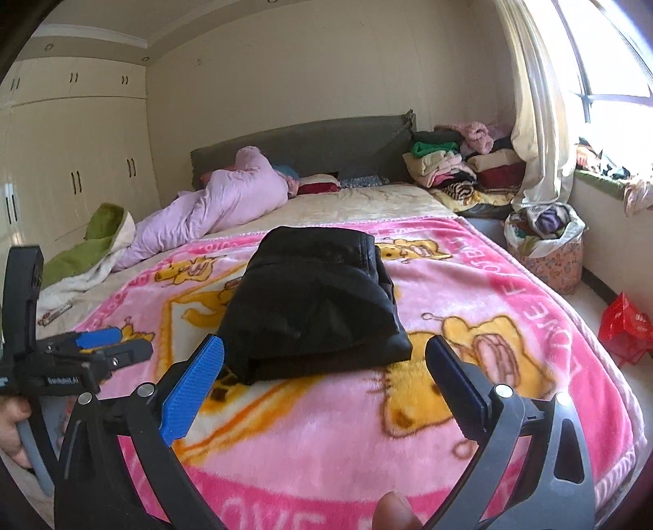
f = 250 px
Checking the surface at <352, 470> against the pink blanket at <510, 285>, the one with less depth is the surface at <352, 470>.
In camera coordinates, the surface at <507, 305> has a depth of 317 millimetres.
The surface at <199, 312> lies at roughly 429 millimetres from the camera.
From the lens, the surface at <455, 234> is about 635 millimetres away.
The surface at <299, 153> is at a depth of 2050 millimetres.
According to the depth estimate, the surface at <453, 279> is 415 millimetres from the camera.
